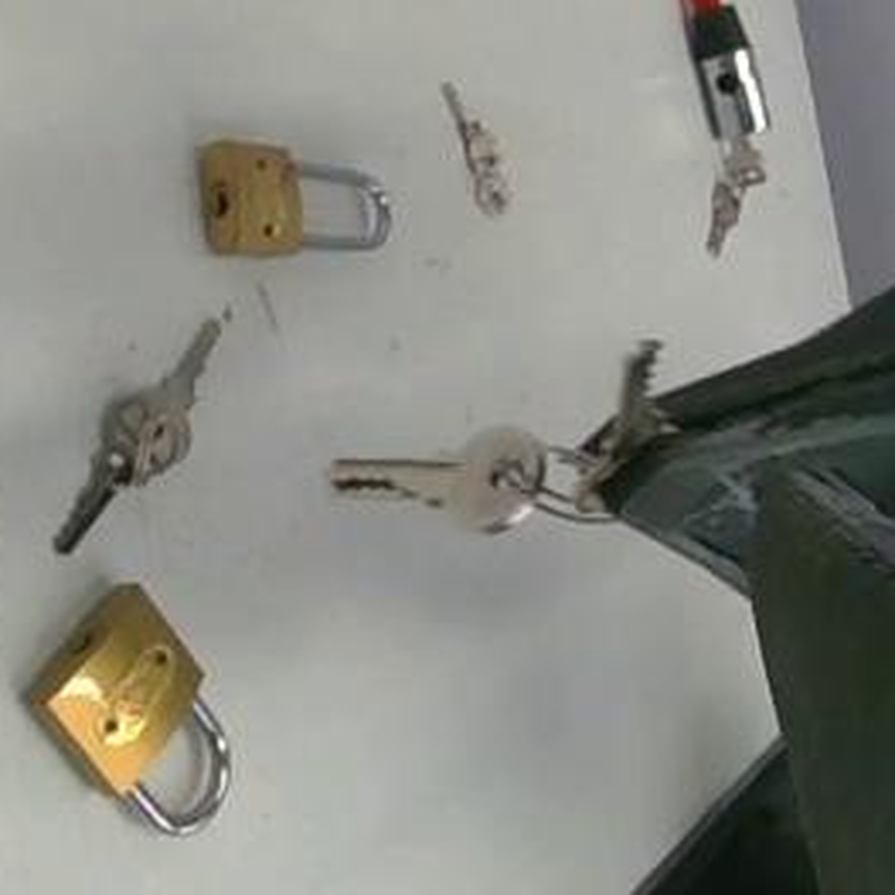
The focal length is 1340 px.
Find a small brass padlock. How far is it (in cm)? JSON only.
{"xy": [110, 695], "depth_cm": 29.3}
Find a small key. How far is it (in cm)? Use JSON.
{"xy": [488, 484], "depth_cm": 21.3}
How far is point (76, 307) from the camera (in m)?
0.316
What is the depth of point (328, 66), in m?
0.405
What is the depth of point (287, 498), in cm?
36.4
